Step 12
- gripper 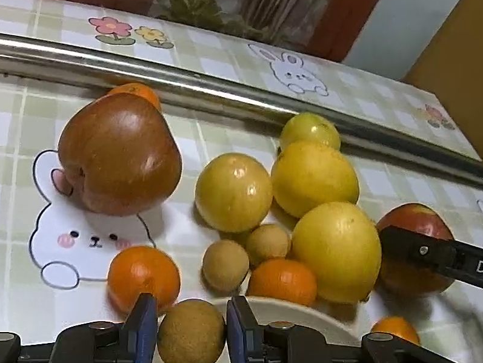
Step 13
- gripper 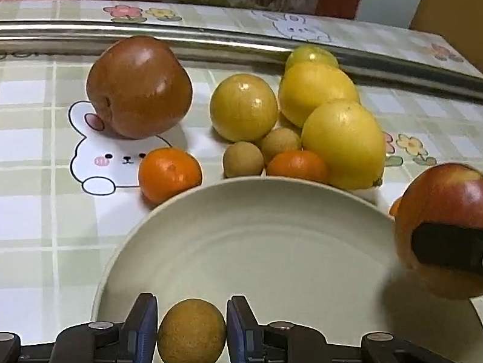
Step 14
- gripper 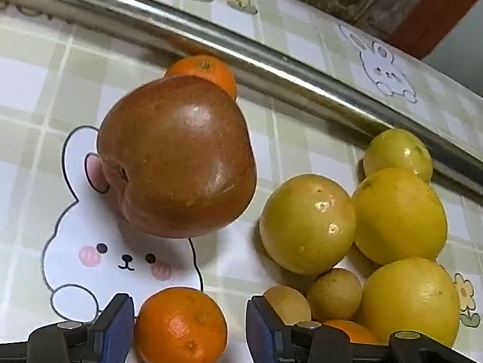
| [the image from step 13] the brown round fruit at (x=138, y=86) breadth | 6.2 cm. |
